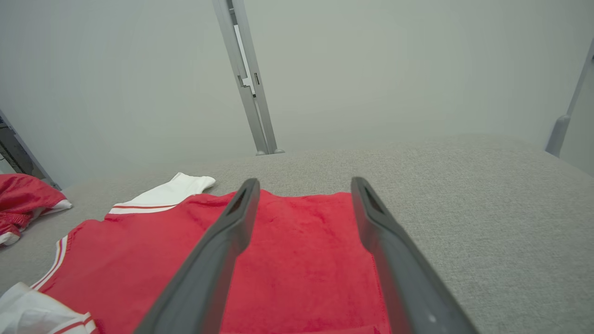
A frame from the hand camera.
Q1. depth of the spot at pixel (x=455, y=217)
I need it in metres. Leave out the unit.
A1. 0.253

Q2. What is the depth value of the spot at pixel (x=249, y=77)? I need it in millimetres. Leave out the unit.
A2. 714

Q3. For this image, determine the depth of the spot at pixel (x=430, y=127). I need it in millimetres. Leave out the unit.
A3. 741

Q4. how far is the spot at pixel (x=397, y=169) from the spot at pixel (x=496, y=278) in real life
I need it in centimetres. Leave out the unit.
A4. 18.8

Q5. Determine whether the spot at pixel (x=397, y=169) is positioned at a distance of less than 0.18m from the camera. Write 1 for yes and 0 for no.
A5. 0

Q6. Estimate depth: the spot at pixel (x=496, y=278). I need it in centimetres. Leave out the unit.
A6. 19.0

